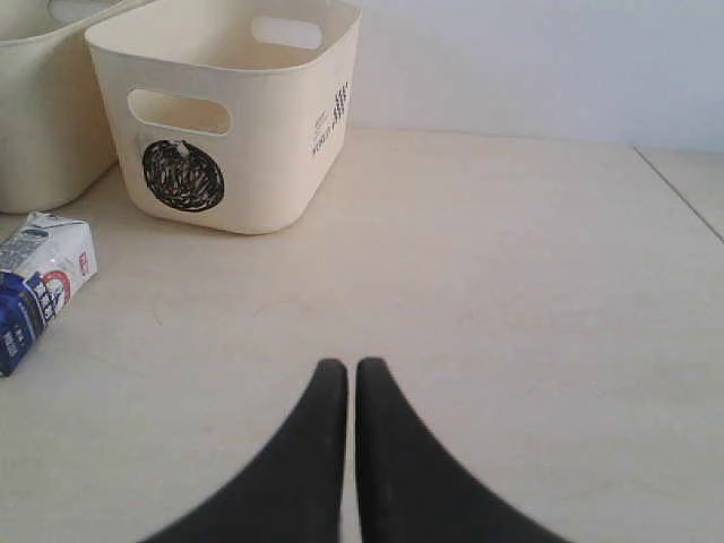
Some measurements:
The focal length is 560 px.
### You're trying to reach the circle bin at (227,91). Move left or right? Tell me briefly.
My answer: left.

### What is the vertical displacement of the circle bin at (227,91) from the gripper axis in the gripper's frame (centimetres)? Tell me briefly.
A correction of 3.9 cm up.

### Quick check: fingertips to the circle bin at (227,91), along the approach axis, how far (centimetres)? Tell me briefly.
About 29.1 cm along the axis.

